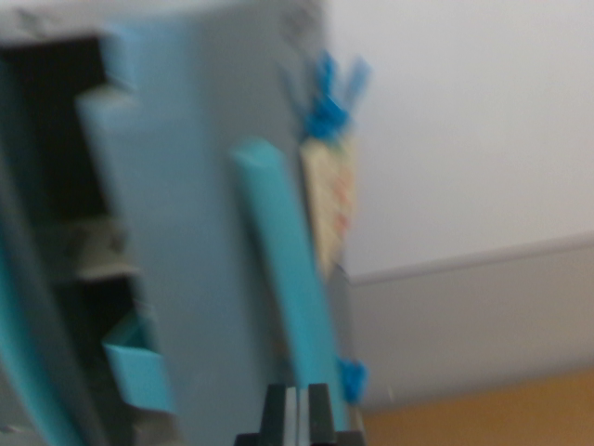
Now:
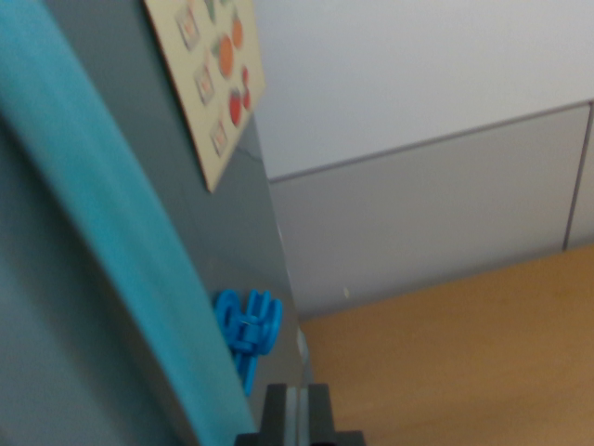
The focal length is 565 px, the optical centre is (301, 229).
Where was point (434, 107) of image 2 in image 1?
[484, 255]
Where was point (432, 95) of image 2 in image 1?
[482, 245]
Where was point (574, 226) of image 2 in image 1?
out of view
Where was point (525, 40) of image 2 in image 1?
[561, 208]
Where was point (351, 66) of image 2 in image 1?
[416, 217]
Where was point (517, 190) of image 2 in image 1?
[555, 333]
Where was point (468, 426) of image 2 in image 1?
out of view
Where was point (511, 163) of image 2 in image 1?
[550, 309]
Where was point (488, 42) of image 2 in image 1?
[530, 207]
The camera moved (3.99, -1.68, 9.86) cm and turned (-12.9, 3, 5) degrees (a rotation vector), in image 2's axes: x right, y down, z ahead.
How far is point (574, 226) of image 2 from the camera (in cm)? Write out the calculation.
Match in image 1: out of view, so can't triangulate
Depth by eye ≈ 65.5 cm
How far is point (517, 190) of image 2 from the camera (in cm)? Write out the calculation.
Match in image 1: (555, 333)
Lens distortion: small
Without the rotation = (555, 333) rotated by (12.9, -3, -5) degrees = (520, 183)
Shift in y = 183 - 190 = -7 px, too small to triangulate
Depth by eye ≈ 59.9 cm
